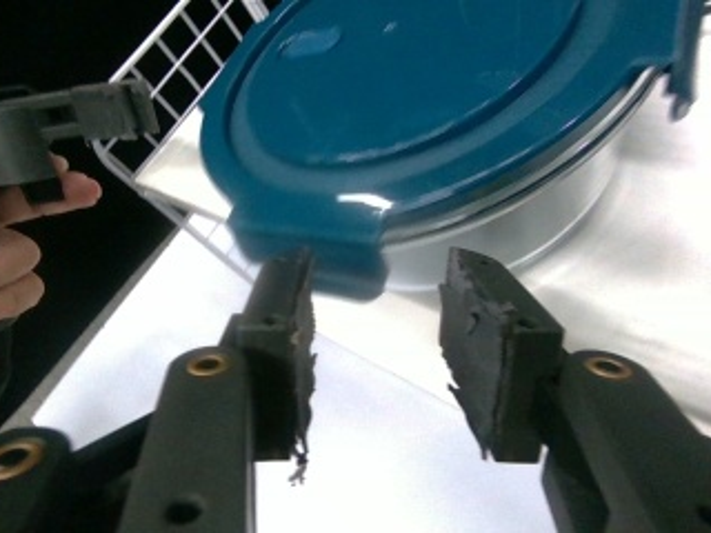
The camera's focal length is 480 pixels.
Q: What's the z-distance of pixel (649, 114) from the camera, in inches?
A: 16.1 inches
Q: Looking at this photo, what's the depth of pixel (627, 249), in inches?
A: 13.6 inches
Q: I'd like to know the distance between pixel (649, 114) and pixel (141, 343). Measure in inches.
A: 21.3 inches
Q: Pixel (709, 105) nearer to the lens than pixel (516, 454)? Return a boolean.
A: false
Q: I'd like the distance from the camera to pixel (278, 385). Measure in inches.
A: 3.1 inches
